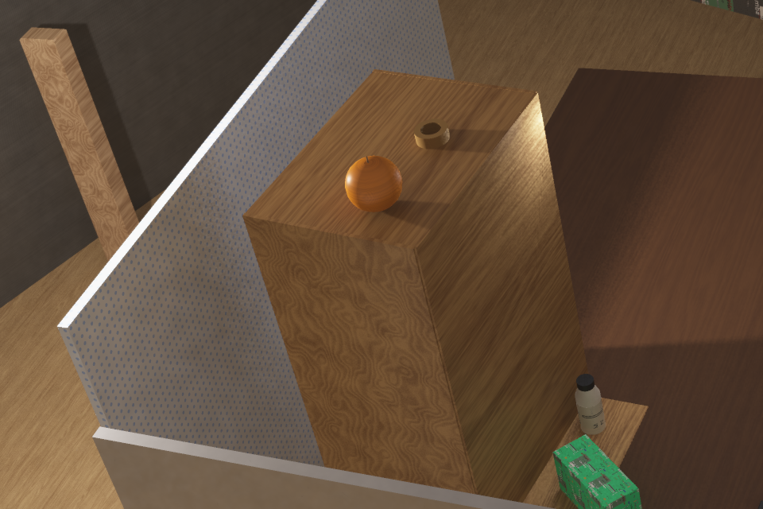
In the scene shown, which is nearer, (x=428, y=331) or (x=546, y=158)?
(x=428, y=331)

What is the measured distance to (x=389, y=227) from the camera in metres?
2.366

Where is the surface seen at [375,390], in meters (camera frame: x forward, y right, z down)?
(2.577, -0.009, 0.213)

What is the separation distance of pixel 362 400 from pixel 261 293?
0.673m

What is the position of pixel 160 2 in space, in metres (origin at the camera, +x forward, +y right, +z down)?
(5.046, -0.676, -0.768)

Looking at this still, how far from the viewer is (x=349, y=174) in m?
2.374

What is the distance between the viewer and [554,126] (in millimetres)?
3609

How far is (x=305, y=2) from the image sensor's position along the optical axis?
5476mm

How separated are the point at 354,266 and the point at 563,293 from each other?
0.503 m

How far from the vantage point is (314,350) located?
2591 mm

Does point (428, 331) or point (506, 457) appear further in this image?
point (506, 457)

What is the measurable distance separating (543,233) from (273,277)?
0.452 m

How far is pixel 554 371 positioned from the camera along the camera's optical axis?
2791mm

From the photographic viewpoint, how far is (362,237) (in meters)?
2.359

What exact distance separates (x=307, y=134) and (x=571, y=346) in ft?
2.614

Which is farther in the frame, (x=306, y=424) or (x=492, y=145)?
(x=306, y=424)

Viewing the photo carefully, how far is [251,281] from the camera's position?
10.475ft
